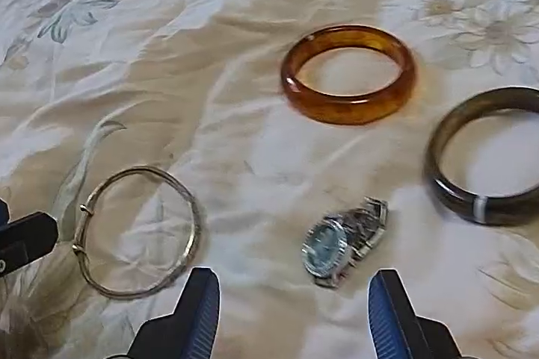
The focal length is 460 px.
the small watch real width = 0.024 metres.
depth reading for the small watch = 0.188 metres.
